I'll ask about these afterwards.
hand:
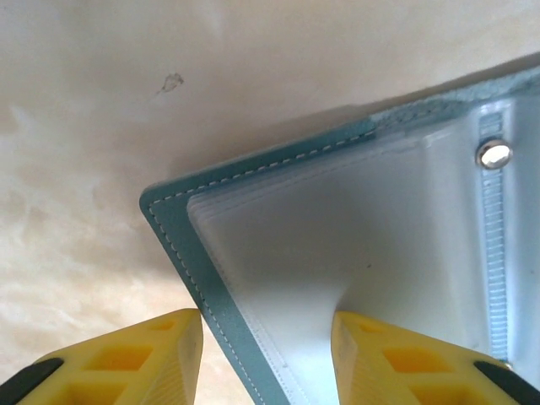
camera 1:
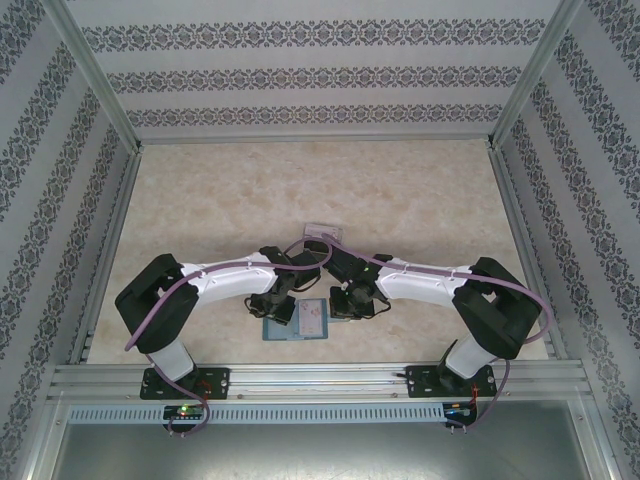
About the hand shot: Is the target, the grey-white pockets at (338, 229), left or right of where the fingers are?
Looks like right.
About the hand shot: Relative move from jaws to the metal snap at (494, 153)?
Move the gripper 4.4 centimeters right, 5.3 centimeters up and 0.7 centimeters back.
